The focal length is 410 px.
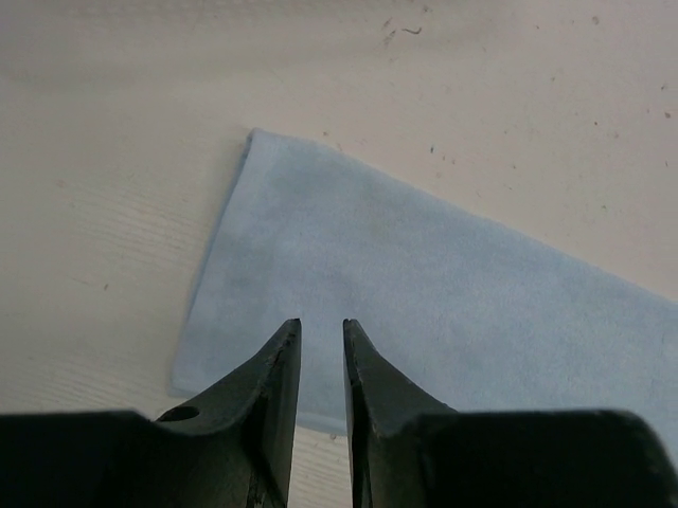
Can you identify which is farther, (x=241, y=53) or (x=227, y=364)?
(x=241, y=53)

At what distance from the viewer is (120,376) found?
0.217 m

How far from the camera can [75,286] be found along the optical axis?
0.712 feet

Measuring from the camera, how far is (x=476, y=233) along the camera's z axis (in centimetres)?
29.3

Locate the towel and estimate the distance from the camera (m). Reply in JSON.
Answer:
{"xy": [424, 286], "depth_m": 0.275}

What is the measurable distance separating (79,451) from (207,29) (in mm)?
283

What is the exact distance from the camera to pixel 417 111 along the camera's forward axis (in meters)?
0.293

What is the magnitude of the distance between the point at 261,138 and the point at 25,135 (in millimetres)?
125

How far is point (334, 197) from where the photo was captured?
0.266 metres

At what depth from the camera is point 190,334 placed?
0.755 ft

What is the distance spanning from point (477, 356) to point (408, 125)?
16.6cm

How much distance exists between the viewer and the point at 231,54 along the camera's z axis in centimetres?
25.8

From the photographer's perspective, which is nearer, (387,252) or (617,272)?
(387,252)

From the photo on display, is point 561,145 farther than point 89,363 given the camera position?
Yes

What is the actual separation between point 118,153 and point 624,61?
0.413 meters

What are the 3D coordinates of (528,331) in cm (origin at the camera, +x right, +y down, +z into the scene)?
(13.1, 5.3, 29.4)

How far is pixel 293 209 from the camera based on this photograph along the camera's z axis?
0.843 feet

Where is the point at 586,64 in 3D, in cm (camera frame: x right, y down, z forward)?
(20.5, -16.5, 34.7)
